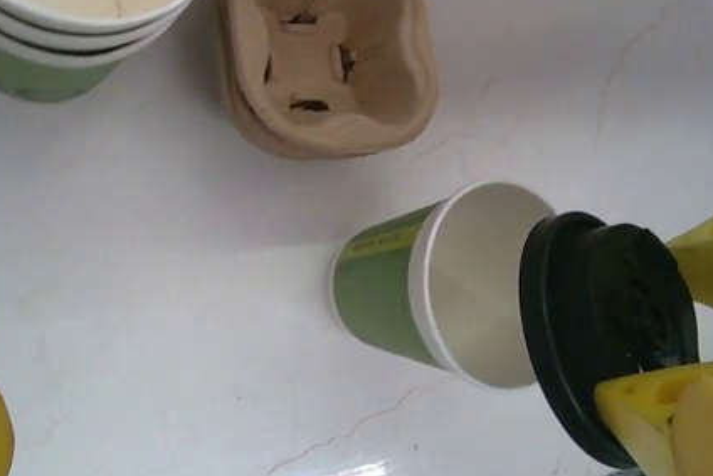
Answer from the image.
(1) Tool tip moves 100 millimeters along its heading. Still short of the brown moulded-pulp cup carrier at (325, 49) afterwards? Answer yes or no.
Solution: yes
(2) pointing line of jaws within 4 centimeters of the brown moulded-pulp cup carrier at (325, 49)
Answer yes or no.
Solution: yes
